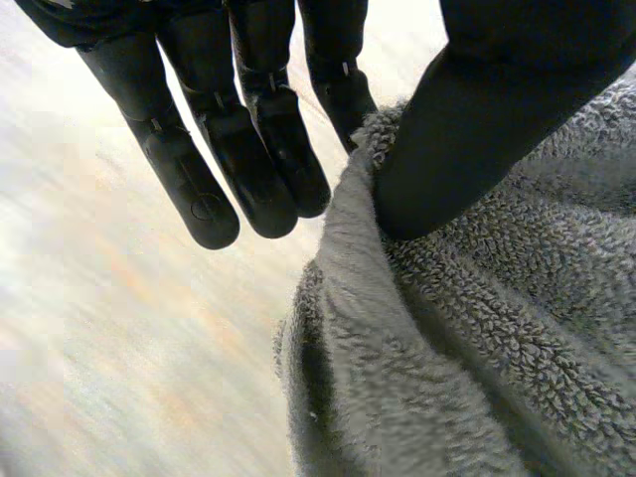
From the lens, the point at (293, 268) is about 48 centimeters away.
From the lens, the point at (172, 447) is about 42 centimeters away.
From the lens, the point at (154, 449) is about 42 centimeters away.
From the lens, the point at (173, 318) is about 46 centimeters away.
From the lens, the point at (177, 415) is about 43 centimeters away.
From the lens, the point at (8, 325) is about 46 centimeters away.
